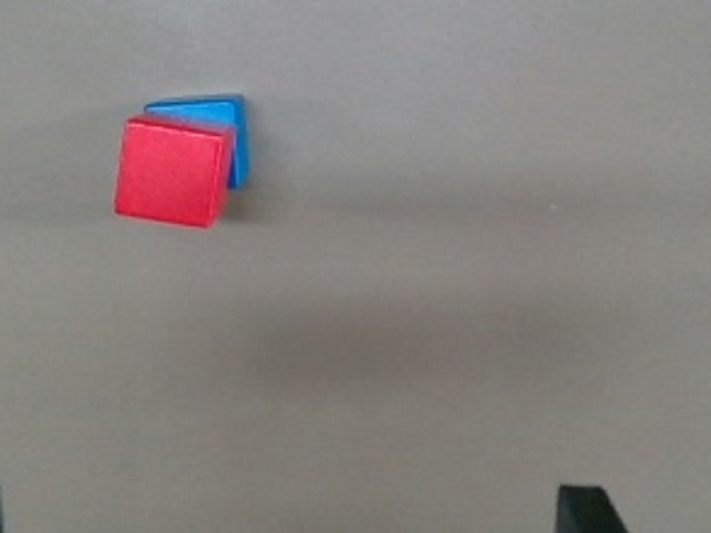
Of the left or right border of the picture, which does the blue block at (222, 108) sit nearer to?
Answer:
Left.
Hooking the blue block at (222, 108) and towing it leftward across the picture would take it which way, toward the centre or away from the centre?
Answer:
Away from the centre.
